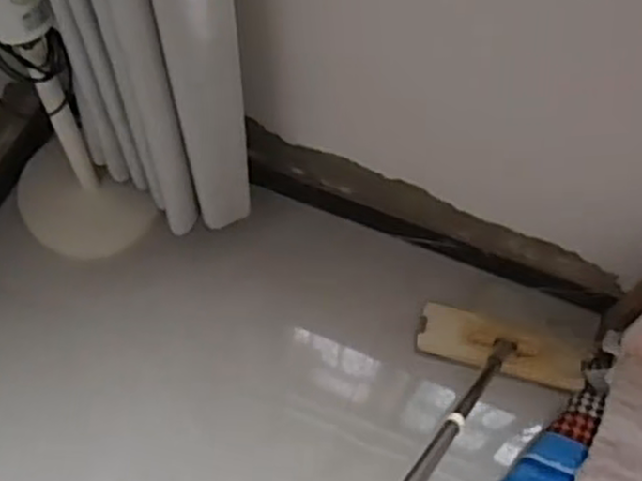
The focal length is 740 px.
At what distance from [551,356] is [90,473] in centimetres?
85.9

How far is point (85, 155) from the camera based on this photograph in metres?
1.366

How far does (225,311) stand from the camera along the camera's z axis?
5.063 feet

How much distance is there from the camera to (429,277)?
145.3cm

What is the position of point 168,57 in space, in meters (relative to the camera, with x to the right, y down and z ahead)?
(-0.202, -0.241, 0.976)

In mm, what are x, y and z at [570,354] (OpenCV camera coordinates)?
(460, 212, 1365)

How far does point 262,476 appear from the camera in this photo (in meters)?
1.294

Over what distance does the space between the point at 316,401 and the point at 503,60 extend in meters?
0.708

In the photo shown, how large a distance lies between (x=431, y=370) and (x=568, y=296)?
308 millimetres

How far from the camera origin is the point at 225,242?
151.3 cm

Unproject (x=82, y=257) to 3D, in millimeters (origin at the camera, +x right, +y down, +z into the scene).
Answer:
(-469, 33, 1449)

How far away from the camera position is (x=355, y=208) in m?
1.441

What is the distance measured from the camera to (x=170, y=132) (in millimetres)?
1128

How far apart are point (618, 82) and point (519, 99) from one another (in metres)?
0.158

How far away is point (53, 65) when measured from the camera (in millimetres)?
1128

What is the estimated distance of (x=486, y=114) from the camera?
1.274 meters

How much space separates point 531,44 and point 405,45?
0.204 metres
